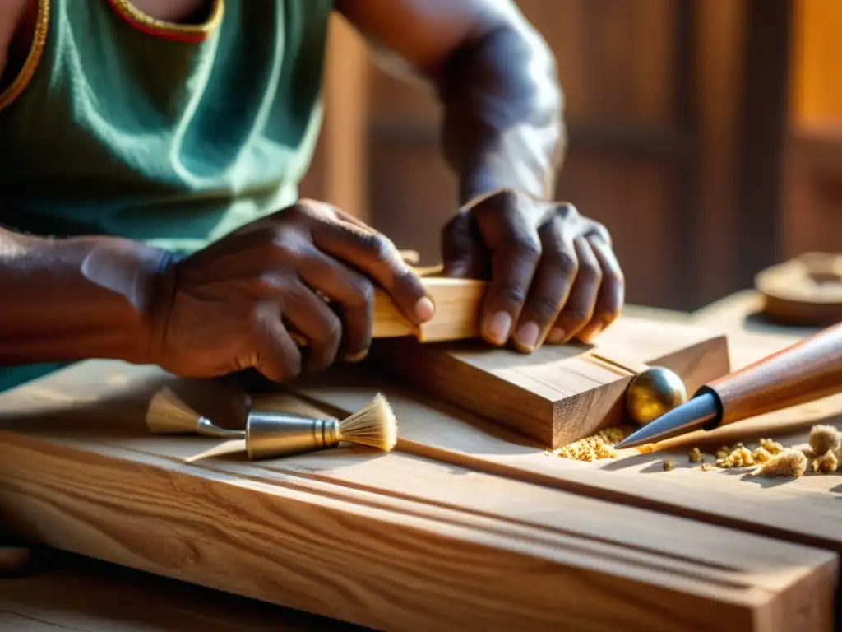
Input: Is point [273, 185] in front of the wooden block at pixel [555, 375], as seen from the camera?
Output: no
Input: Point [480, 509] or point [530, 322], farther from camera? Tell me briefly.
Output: Point [530, 322] sits farther back.
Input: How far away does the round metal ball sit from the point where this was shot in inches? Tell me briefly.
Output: Approximately 38.2 inches.
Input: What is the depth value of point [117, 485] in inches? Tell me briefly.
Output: Somewhere near 36.9 inches.
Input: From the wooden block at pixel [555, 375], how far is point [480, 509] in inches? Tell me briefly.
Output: Somewhere around 5.7 inches.
